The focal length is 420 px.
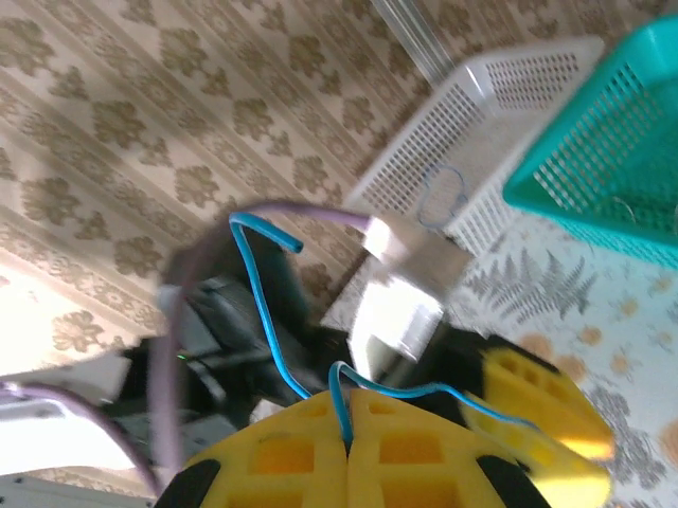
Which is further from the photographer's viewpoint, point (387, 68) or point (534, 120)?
point (387, 68)

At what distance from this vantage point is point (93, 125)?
56.8 cm

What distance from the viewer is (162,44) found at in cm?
58.6

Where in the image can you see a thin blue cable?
(268, 324)

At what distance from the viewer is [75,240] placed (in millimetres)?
587

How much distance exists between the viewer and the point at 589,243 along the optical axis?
0.451 m

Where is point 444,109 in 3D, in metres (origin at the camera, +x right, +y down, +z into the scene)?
(0.172, -0.242, 0.693)

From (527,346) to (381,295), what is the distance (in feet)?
1.078

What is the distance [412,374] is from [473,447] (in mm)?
134

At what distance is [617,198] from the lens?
1.502 feet

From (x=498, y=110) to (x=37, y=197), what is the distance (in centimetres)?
71.1

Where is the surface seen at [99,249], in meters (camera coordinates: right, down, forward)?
(-0.357, -0.007, 0.603)

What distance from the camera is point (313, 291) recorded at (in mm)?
783

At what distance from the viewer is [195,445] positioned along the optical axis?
0.789 feet

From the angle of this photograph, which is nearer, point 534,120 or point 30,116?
point 30,116

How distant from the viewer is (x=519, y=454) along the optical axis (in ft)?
0.534

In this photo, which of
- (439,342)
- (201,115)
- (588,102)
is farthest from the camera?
(201,115)

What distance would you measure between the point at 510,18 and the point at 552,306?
0.453m
